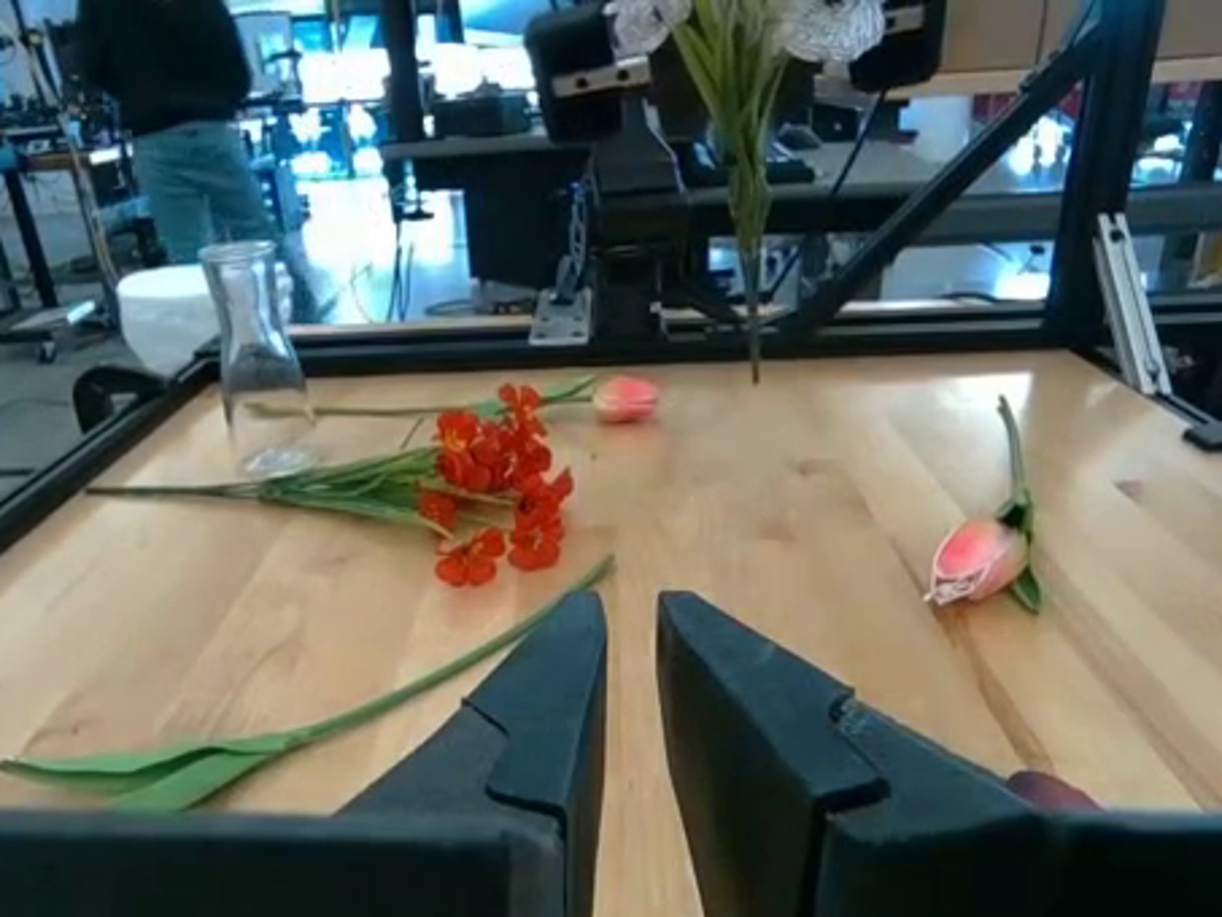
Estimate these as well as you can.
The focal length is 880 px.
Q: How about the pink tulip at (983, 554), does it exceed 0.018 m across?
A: Yes.
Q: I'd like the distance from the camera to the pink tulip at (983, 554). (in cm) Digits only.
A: 38.4
